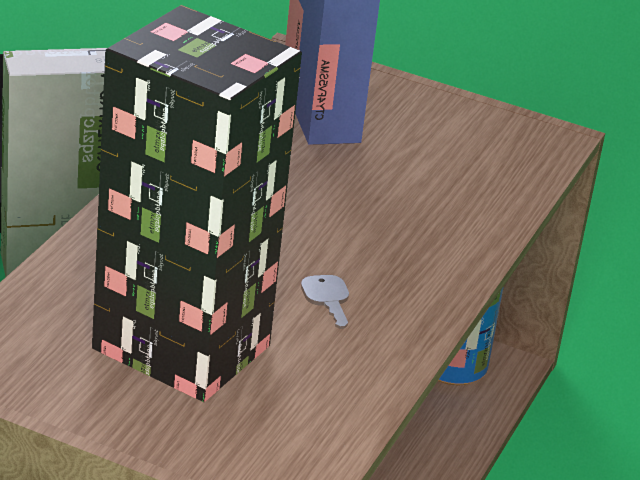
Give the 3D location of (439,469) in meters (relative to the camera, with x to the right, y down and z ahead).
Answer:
(0.083, 0.160, 1.356)

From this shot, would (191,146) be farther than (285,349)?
No

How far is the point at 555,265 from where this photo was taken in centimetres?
143.4

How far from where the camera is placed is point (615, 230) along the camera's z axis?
1656 mm

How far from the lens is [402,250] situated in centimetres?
122.5

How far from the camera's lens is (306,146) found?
131.8cm

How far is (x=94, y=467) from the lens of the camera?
1036mm

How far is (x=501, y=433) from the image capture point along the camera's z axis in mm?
1397

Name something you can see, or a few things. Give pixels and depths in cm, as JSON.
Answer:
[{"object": "box", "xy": [192, 198], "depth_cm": 101.4}]

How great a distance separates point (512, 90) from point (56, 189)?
54.4cm

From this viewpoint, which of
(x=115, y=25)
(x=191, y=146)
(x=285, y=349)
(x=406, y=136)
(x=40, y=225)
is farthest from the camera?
(x=115, y=25)

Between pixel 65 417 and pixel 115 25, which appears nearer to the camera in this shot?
pixel 65 417

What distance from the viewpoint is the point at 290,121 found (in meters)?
1.039

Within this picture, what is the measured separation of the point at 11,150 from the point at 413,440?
1.202ft

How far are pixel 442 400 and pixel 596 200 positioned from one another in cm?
34.6

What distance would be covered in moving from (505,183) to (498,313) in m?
0.149

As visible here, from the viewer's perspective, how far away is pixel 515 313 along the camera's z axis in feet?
4.821

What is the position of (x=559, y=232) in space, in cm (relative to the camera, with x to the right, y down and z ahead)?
(17.5, -0.5, 141.8)
